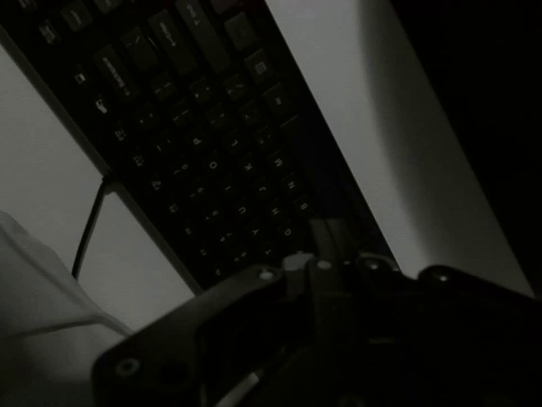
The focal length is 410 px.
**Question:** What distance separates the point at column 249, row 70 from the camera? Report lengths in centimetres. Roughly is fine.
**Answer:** Approximately 26 cm.

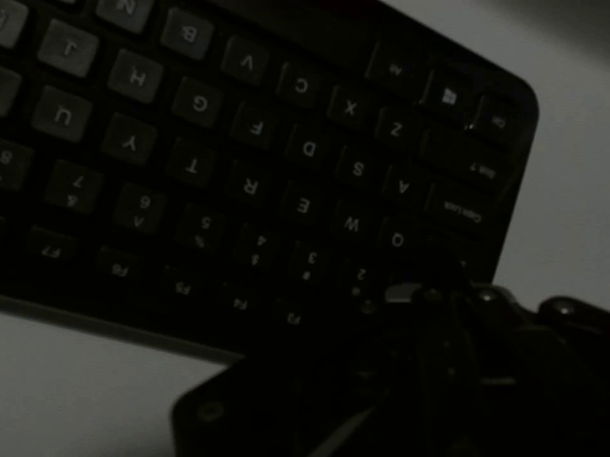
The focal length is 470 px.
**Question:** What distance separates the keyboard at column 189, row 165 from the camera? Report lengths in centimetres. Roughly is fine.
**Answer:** Approximately 15 cm.

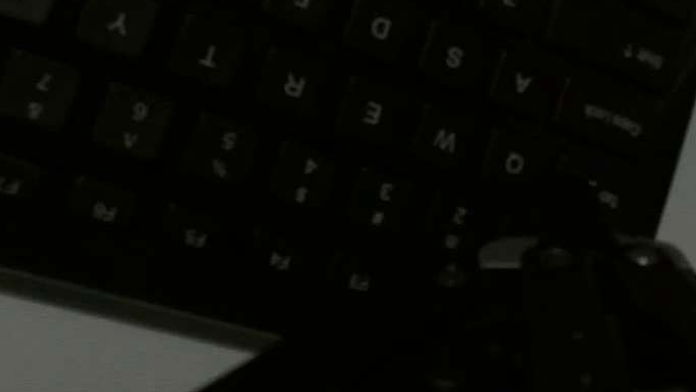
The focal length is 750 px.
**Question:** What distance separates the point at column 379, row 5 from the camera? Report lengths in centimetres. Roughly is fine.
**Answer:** Approximately 17 cm.

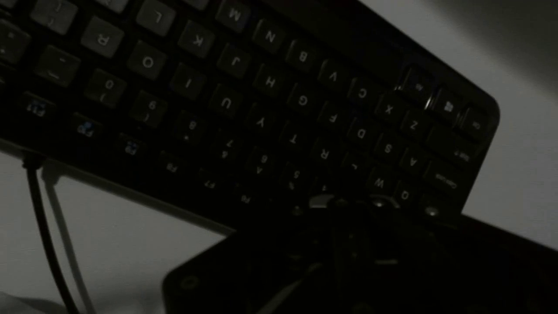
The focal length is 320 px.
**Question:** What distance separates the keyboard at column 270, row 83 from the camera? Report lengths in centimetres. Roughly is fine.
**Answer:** Approximately 16 cm.

